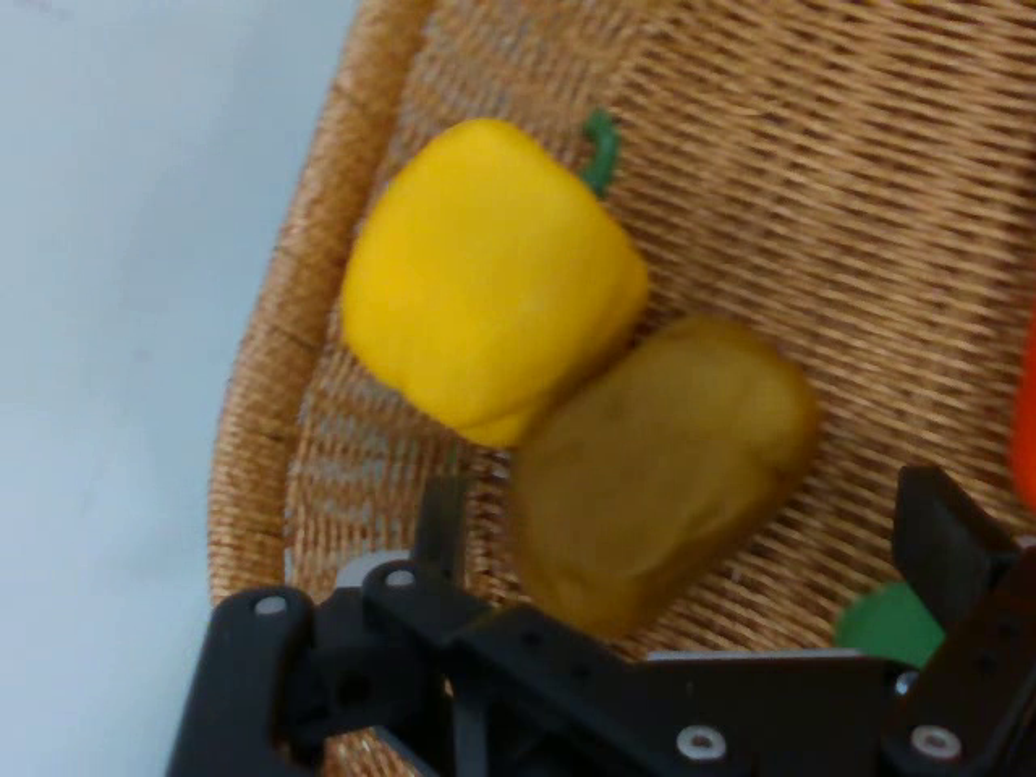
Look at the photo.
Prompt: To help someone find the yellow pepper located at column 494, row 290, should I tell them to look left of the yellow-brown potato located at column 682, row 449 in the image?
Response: Yes.

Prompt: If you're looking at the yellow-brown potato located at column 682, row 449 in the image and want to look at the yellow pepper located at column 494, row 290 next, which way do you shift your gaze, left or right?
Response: Left.

